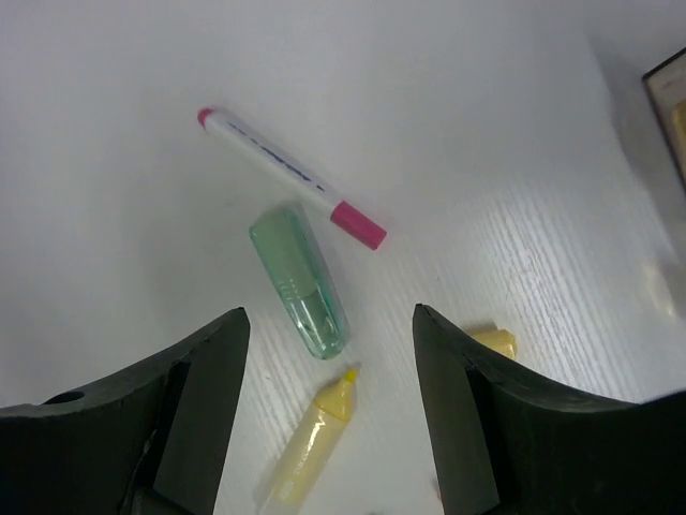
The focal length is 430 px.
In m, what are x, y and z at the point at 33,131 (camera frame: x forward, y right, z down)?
(0.250, -0.186, -0.077)

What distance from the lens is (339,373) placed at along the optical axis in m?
0.237

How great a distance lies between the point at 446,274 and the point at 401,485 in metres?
0.122

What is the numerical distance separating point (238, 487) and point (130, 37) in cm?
26.9

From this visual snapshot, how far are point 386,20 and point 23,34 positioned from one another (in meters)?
0.213

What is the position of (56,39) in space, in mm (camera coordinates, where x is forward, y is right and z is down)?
(245, -169, -129)

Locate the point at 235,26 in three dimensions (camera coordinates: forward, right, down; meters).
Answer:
(0.232, -0.061, -0.130)

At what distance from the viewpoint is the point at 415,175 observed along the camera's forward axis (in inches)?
8.90

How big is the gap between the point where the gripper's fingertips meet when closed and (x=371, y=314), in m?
0.087

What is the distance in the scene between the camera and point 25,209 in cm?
25.4

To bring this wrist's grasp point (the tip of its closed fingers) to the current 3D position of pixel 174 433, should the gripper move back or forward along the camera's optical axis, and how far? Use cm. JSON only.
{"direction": "back", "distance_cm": 6.5}

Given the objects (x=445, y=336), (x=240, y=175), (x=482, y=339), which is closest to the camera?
(x=445, y=336)

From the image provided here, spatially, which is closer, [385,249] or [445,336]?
[445,336]

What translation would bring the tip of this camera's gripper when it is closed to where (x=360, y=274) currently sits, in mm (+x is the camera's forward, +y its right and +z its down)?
(83, 14, -12)

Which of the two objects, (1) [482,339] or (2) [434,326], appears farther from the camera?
(1) [482,339]

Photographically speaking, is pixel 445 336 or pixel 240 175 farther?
pixel 240 175

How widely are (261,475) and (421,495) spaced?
93 mm

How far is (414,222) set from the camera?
0.747ft

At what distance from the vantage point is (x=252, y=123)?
0.235 m

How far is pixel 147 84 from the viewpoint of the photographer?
9.46 inches

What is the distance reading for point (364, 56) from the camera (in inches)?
8.87

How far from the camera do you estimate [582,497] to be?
5.1 cm

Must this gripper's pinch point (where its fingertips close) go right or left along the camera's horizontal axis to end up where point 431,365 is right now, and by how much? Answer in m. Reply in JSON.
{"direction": "right", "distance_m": 0.029}

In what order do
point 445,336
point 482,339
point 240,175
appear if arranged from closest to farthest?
point 445,336 → point 482,339 → point 240,175

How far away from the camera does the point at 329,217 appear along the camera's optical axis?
0.231m

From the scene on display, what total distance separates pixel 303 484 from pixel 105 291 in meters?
0.161

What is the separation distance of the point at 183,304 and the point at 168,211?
5.4 centimetres
